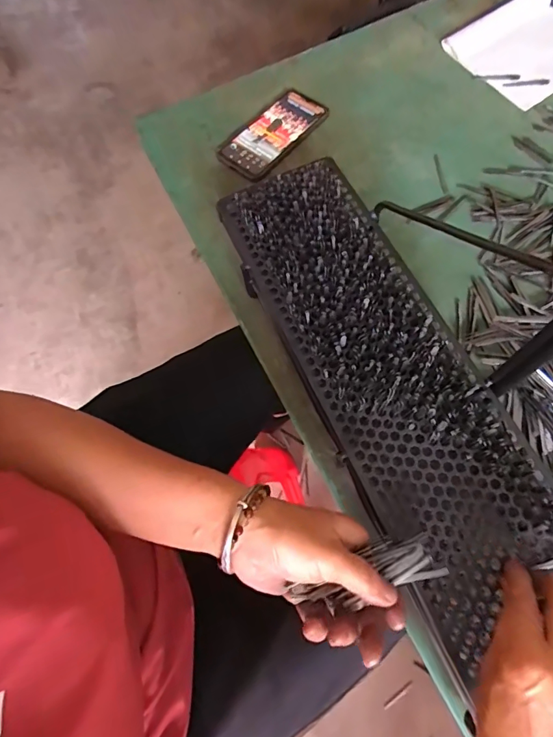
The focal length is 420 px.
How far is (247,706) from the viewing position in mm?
399

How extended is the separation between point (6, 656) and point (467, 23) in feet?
2.90

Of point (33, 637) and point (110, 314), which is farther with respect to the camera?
point (110, 314)

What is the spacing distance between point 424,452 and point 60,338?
1187 millimetres

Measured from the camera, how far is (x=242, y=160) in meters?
0.56

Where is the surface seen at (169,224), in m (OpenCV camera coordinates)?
(-0.318, -0.449, 1.296)

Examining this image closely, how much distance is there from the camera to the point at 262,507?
0.975ft

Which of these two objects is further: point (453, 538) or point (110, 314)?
point (110, 314)

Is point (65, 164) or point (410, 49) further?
point (65, 164)

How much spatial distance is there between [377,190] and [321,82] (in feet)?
0.77

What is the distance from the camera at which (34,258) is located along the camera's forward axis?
1284 mm

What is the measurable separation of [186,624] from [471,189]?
57.7 centimetres

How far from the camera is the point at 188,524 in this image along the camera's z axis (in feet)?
1.00

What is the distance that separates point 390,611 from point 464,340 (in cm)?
27.5

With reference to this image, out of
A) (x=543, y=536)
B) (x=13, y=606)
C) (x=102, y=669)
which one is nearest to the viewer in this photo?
(x=13, y=606)

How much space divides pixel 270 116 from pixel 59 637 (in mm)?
606

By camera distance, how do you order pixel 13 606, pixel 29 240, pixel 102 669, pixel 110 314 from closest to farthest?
pixel 13 606, pixel 102 669, pixel 110 314, pixel 29 240

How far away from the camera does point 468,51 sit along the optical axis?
1.906 feet

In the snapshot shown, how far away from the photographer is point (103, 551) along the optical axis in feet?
0.94

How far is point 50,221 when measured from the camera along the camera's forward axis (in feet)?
4.43

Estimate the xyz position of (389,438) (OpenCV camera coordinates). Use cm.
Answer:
(9.9, 5.8, 36.2)

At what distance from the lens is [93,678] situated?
0.820ft

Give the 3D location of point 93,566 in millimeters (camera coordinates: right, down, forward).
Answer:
(-105, 114, 273)
